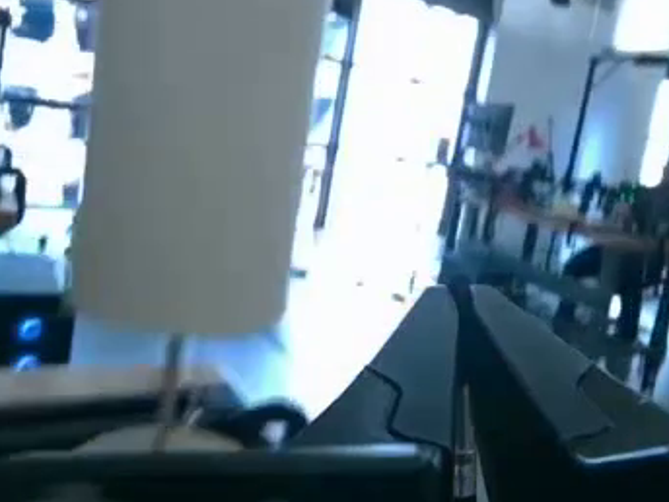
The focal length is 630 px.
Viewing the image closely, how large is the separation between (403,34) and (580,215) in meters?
2.291

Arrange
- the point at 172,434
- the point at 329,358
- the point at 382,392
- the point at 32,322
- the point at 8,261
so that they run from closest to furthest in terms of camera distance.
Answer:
the point at 382,392 < the point at 172,434 < the point at 32,322 < the point at 8,261 < the point at 329,358

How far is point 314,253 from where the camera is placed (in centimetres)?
497.9

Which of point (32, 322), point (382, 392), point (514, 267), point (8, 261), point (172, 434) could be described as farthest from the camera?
point (514, 267)

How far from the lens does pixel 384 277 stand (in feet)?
15.088

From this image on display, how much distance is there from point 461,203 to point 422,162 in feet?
3.796

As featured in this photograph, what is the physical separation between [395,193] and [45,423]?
15.265 ft

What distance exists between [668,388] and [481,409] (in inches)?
151.81

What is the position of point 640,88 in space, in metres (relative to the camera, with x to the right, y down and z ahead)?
(2.179, -1.152, 4.197)

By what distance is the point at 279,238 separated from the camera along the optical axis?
0.445 meters

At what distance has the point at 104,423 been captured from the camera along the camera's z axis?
1.985ft

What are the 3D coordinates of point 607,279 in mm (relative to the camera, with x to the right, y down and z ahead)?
(1389, 145, 3078)

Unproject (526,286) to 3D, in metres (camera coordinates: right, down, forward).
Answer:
(1.125, 0.210, 3.611)

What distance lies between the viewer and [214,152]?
16.08 inches

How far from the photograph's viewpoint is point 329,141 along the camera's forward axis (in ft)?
16.532

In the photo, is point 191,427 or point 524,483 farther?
point 191,427

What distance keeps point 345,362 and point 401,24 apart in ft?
9.632

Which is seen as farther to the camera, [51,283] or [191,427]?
[51,283]

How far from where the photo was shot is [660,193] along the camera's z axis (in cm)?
323.3

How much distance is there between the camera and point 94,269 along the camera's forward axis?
1.408ft

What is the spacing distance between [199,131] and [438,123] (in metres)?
4.862

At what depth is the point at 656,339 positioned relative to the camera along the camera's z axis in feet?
11.056

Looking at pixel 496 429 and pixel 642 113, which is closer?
pixel 496 429
